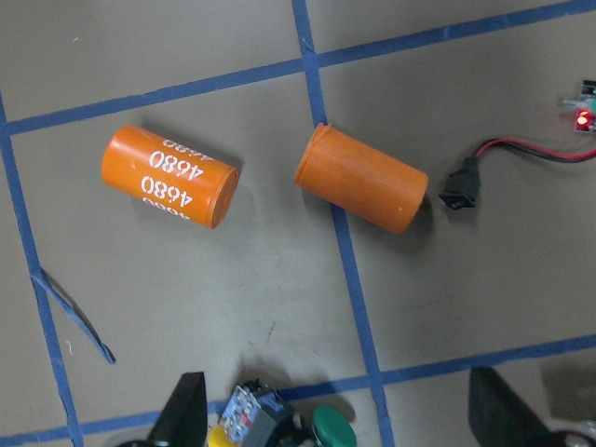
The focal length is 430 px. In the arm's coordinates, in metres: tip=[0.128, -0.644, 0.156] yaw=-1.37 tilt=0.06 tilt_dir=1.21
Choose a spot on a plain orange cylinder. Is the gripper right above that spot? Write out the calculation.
Plain orange cylinder: pixel (357, 177)
Spot straight below the gripper: (329, 285)
Offset right in the picture ~ 0.017 m
Offset up in the picture ~ 0.079 m
Picture right, in the arm's axes = (cos(yaw), sin(yaw)) = (cos(-1.37), sin(-1.37)) = (0.199, -0.980)
Picture up, in the arm's axes = (-sin(yaw), cos(yaw)) = (0.980, 0.199)
Move = offset right * picture right + offset up * picture up = 0.017 * (0.199, -0.980) + 0.079 * (0.980, 0.199) = (0.081, -0.001) m
New position = tip + move = (0.128, -0.644) + (0.081, -0.001) = (0.209, -0.645) m
Distance to move = sqrt(0.081**2 + (-0.001)**2) = 0.081 m
Lined up (within 0.02 m)? 0.081 >= 0.02, so no
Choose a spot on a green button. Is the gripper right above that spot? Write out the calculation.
Green button: pixel (333, 432)
Spot straight below the gripper: (329, 285)
Offset right in the picture ~ 0.002 m
Offset up in the picture ~ -0.100 m
Picture right, in the arm's axes = (cos(yaw), sin(yaw)) = (cos(-1.37), sin(-1.37)) = (0.199, -0.980)
Picture up, in the arm's axes = (-sin(yaw), cos(yaw)) = (0.980, 0.199)
Move = offset right * picture right + offset up * picture up = 0.002 * (0.199, -0.980) + (-0.100) * (0.980, 0.199) = (-0.098, -0.022) m
New position = tip + move = (0.128, -0.644) + (-0.098, -0.022) = (0.030, -0.666) m
Distance to move = sqrt((-0.098)**2 + (-0.022)**2) = 0.100 m
Lined up (within 0.02 m)? 0.100 >= 0.02, so no
